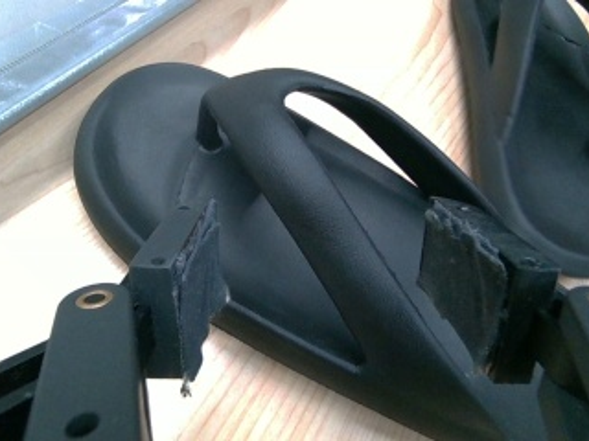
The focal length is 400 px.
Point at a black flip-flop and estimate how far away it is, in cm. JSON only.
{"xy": [194, 136], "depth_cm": 19.7}
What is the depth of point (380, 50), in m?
0.283
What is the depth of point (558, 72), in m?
0.292
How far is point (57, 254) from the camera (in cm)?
17.1
